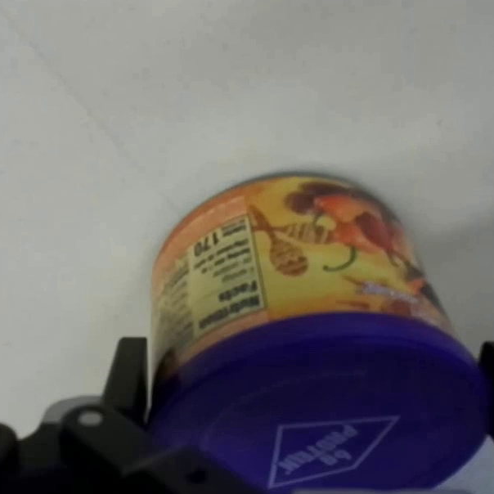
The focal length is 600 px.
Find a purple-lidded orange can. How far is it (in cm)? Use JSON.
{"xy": [316, 336], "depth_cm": 12.9}
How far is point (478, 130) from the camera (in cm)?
16.5
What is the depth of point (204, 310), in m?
0.147
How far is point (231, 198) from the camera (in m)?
0.172
